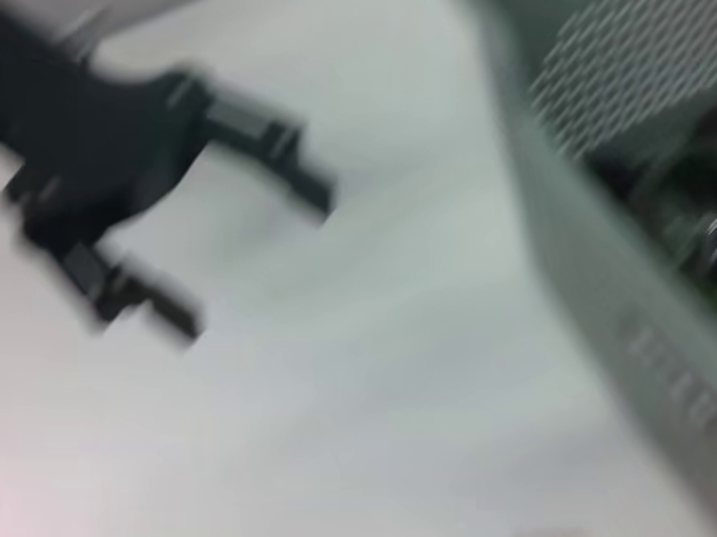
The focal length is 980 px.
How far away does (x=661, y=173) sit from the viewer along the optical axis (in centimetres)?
47.1

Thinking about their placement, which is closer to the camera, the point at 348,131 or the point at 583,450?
the point at 583,450

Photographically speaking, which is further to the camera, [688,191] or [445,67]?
[445,67]

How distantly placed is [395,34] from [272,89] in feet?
0.297

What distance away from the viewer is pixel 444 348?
49.5cm

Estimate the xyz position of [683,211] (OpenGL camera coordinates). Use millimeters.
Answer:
(158, 28, -471)

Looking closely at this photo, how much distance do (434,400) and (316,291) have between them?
3.89 inches

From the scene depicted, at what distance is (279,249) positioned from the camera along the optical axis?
562mm

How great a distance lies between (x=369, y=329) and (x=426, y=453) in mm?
80

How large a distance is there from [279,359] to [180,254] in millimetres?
105

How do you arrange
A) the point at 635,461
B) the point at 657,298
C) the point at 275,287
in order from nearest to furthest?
the point at 657,298
the point at 635,461
the point at 275,287

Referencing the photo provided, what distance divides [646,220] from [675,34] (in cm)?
9.9

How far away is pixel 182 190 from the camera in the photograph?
2.006 feet

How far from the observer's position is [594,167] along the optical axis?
20.52 inches

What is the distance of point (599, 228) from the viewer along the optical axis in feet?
1.078

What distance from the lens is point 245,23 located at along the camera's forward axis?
70.2cm

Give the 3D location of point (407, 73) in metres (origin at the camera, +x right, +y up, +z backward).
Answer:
(0.031, 0.126, -0.630)

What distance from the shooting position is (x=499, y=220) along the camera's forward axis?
0.538m

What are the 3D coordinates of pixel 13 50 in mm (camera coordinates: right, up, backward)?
(-131, 83, -382)

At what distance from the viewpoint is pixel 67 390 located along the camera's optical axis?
539 millimetres

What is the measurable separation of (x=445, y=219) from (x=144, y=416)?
193mm

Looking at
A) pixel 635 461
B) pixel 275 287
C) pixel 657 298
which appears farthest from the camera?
pixel 275 287

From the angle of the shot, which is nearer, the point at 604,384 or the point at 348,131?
the point at 604,384
